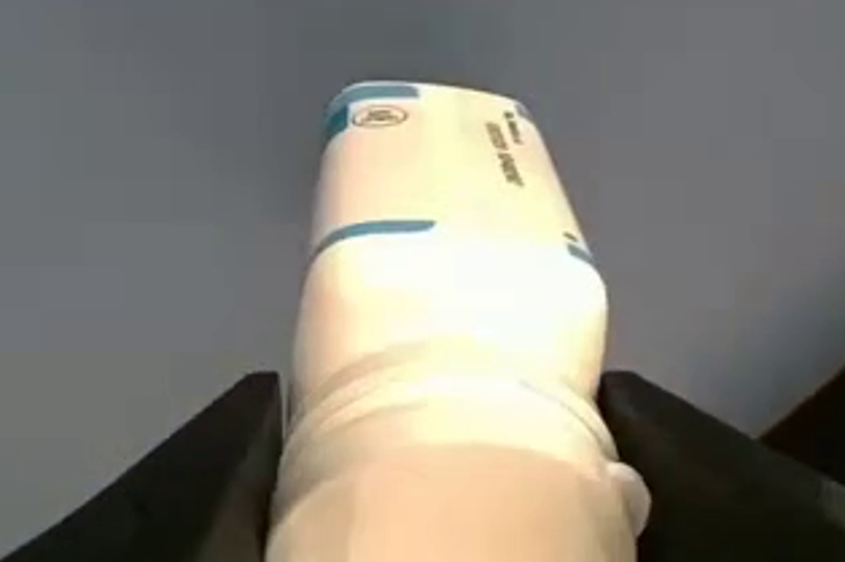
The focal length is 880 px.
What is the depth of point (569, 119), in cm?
18.2
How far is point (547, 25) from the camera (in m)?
0.17
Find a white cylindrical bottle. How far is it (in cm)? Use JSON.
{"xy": [458, 506], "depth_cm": 8.5}
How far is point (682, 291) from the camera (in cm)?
20.2
